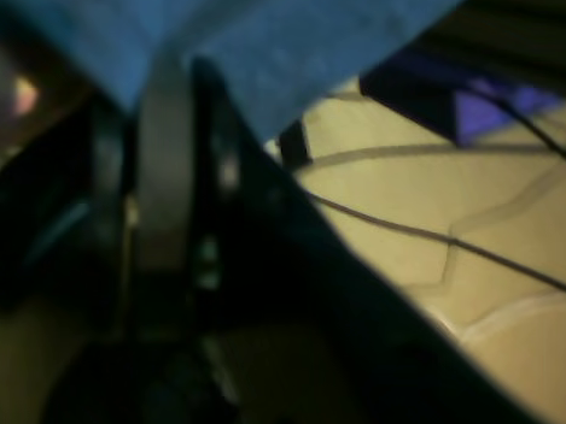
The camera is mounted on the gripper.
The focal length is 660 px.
Quick one: depth of pixel (162, 252) (inches)? Use a full sentence.
In this image, the depth of pixel (162, 252) is roughly 3.8 inches.

What's the distance from my viewpoint to pixel (531, 9) (inches)? Use a full sentence.
From the viewpoint of this photo, pixel (531, 9) is 14.9 inches away.

Which is the more distant of pixel (357, 286) and pixel (507, 13)? Use a full sentence.
Between pixel (357, 286) and pixel (507, 13), the one lying at greater depth is pixel (507, 13).

If I drew a straight line from pixel (162, 252) to pixel (511, 65), how long would it be (inches)? Tell me briefly.
Straight-line distance, pixel (162, 252) to pixel (511, 65): 13.4 inches.

Tell me if pixel (511, 65) is beyond 35 inches from the camera.
No

how far apart pixel (357, 286) and pixel (531, 9)
(Unit: inches) Use a full sentence.
A string stretched from pixel (357, 286) to pixel (531, 9) would measure 13.7 inches.

